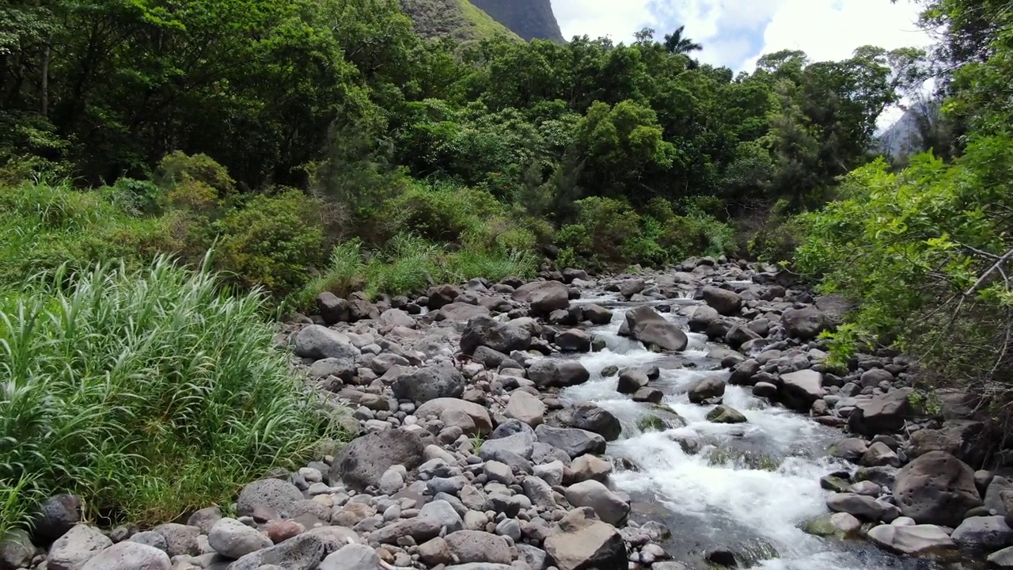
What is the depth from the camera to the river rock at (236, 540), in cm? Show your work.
Edge pixels: (216, 521), (270, 546)
True size across the view ≈ 34.2 cm
Size in the image = sqrt((270 - 216)^2 + (546 - 521)^2) = 60 px
Focal length ≈ 660 px
Distance from the camera = focal length * true size / size in the image = 660 * 34.2 / 60 = 376.2 cm
